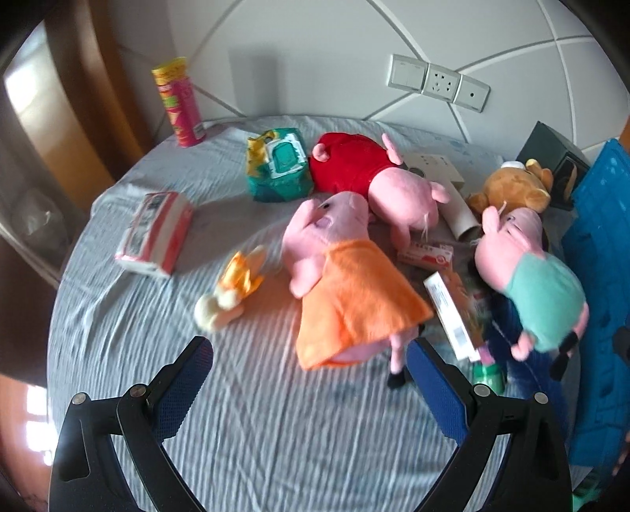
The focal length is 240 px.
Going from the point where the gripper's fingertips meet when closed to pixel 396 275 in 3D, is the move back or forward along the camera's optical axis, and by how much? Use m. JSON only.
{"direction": "forward", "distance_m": 0.086}

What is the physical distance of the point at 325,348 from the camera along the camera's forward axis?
19.8 cm

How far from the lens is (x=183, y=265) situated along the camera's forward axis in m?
0.303

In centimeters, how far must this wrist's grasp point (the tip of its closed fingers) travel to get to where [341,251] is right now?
11.2

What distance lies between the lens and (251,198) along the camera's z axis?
1.164 feet

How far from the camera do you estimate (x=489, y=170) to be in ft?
1.383

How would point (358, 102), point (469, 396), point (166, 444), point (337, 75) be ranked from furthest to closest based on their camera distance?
point (358, 102), point (337, 75), point (166, 444), point (469, 396)

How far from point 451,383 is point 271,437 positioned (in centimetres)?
21.9

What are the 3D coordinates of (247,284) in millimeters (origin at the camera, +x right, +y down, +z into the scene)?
(-62, 16, 229)

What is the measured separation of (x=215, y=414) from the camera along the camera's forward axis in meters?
0.219

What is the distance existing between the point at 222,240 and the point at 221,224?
3.0 centimetres

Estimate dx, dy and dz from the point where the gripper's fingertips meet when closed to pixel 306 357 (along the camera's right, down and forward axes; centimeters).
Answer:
(-0.4, 4.7, 8.2)

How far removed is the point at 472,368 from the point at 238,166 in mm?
482

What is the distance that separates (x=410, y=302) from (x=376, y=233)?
0.147m

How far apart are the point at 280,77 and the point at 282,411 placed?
1.996 ft

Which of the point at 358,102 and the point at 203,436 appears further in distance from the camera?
the point at 358,102

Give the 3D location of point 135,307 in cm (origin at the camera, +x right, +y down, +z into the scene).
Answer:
(-24.6, 5.5, 27.3)

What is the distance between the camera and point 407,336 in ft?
0.659

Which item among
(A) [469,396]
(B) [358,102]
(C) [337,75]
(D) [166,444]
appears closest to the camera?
(A) [469,396]

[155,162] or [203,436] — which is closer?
[203,436]

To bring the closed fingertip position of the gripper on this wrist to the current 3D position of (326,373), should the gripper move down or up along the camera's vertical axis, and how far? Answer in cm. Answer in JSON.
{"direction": "down", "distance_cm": 7.8}

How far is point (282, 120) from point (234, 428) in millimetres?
572

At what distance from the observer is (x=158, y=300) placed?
28.0 centimetres

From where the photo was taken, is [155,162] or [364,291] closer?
[364,291]

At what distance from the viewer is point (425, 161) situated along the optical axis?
0.362m

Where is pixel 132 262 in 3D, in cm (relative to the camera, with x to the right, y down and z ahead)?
(-23.5, -0.7, 25.8)

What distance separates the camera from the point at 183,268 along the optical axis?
0.302 m
